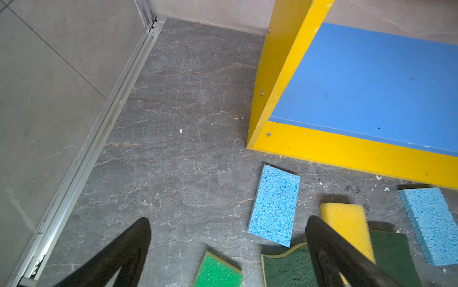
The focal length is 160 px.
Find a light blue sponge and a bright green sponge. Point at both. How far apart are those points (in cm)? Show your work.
Light blue sponge: pixel (274, 206), depth ~ 30.2 cm
Bright green sponge: pixel (217, 274), depth ~ 25.7 cm
Gap across the image ~ 13.4 cm
Depth gap = 30.2 - 25.7 = 4.5 cm
Distance = sqrt(gap across the image**2 + depth gap**2) = sqrt(13.4**2 + 4.5**2) = 14.1 cm
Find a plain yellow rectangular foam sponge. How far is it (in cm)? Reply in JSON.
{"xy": [344, 216], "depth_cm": 28.9}
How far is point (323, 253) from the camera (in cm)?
8.0
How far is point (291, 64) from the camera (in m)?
0.138
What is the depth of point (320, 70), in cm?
25.0
